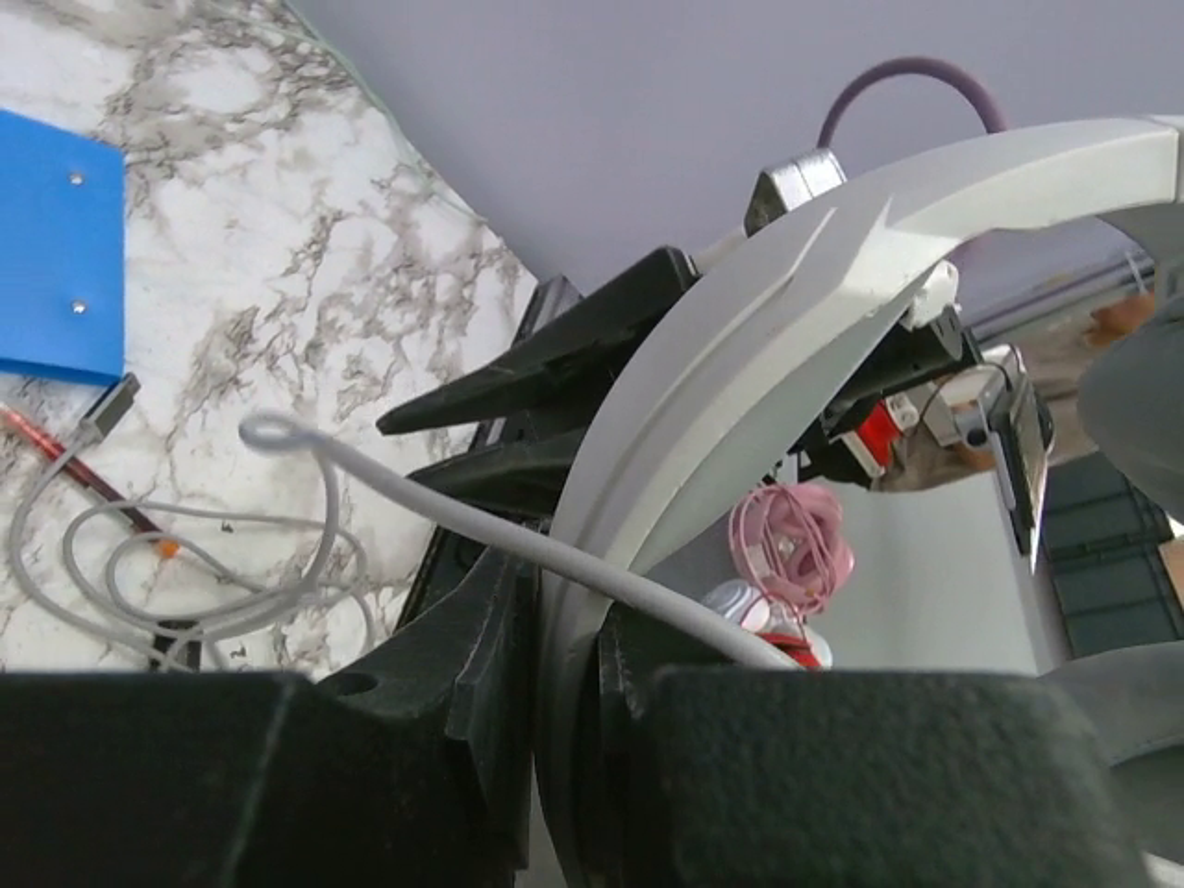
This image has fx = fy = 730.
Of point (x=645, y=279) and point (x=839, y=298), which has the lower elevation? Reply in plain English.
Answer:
Point (x=645, y=279) is lower.
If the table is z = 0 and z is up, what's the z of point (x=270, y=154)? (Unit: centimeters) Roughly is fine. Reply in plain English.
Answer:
Its height is 0 cm.
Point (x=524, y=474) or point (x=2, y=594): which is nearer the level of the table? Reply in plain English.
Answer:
It's point (x=2, y=594).
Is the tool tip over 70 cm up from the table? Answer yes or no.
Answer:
no
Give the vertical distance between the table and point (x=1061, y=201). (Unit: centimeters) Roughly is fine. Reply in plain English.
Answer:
It's 46 cm up.
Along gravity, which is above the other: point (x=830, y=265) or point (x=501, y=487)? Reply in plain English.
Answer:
Point (x=830, y=265) is higher.
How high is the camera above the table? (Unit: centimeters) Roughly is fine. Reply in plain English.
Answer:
The camera is at 46 cm.
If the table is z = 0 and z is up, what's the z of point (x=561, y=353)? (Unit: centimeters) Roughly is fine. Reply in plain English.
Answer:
Its height is 31 cm.
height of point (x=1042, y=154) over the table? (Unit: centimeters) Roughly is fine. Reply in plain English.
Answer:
Its height is 46 cm.
